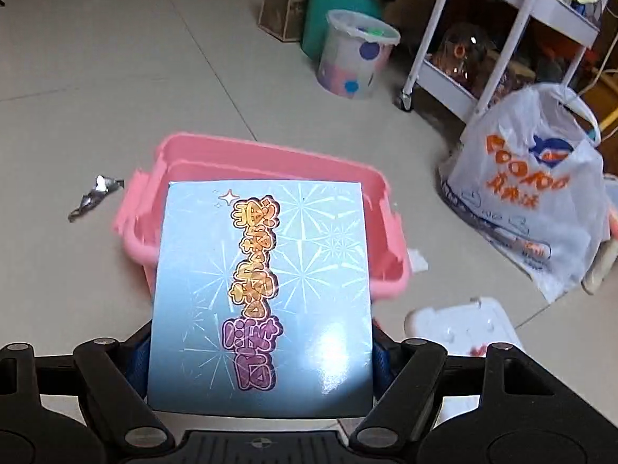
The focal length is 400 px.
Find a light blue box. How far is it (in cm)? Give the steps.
Pixel: (263, 304)
Opposite edges: (155, 297), (369, 300)
Size in pixels = sqrt((369 - 155)^2 + (300 - 297)^2) = 214 px
Real size: about 6.8 cm
Distance = focal length * real size / size in pixels = 400 * 6.8 / 214 = 12.7 cm
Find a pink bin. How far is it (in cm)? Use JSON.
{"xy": [183, 157], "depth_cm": 46.7}
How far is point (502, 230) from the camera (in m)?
0.631
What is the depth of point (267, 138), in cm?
74.8
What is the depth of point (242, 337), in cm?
11.6
